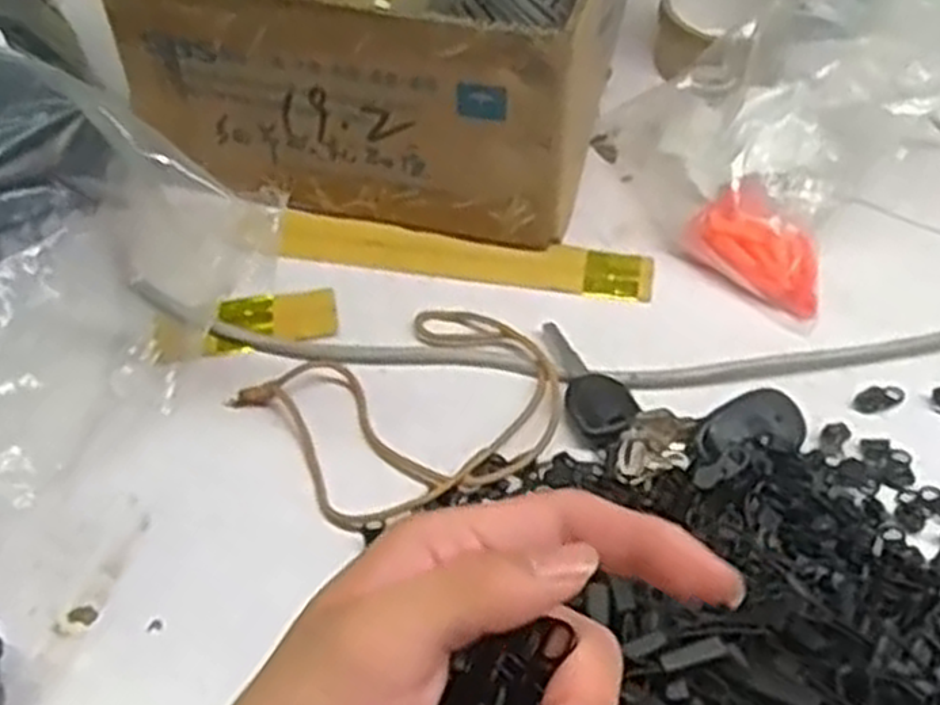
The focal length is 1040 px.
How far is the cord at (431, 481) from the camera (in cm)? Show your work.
Opposite edges: (305, 467), (557, 366)
True size ≈ 13.5 cm
Apparent size = √((557 - 305)² + (467 - 366)²) = 271 px
Depth = focal length · true size / apparent size = 1040 · 13.5 / 271 = 51.8 cm
